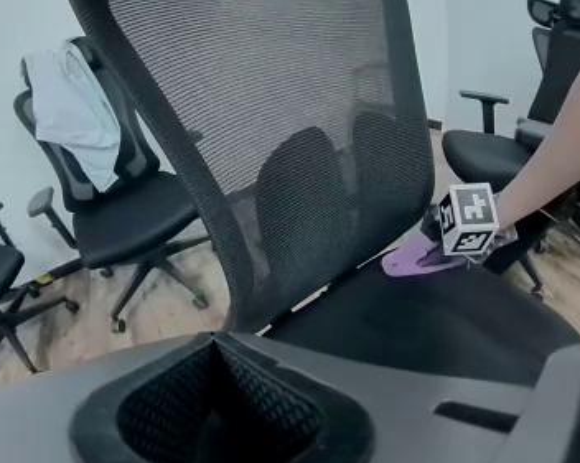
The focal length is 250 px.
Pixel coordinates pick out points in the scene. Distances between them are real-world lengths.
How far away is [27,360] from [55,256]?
63.3cm

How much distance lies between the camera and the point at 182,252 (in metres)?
1.205

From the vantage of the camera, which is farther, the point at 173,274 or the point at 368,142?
the point at 173,274

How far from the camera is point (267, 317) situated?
0.346 metres

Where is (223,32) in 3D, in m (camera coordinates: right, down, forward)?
(-0.059, -0.219, 0.218)

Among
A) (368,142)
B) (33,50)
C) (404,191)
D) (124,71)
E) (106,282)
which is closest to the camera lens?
(124,71)

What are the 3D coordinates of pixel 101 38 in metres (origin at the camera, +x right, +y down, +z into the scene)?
(-0.161, -0.181, 0.145)

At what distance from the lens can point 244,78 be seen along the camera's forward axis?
243 millimetres

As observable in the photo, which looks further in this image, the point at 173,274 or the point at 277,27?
the point at 173,274

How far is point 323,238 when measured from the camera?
14.22 inches

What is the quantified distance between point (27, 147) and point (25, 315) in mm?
812

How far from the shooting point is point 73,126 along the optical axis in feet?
2.197

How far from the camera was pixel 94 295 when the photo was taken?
981 mm

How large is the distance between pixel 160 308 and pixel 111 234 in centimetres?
43.6

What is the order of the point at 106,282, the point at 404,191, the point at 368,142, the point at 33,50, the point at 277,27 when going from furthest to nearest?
the point at 106,282
the point at 33,50
the point at 404,191
the point at 368,142
the point at 277,27

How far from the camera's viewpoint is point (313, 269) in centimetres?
36.9

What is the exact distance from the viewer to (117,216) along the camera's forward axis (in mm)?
747

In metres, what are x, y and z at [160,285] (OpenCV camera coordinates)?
(-0.586, 0.268, 1.044)

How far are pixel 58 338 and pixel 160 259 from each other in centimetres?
64.2

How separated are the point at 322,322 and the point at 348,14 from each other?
0.487 metres

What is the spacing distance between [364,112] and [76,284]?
1.510m

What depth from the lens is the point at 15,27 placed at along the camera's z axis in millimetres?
409

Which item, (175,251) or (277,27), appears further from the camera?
(175,251)
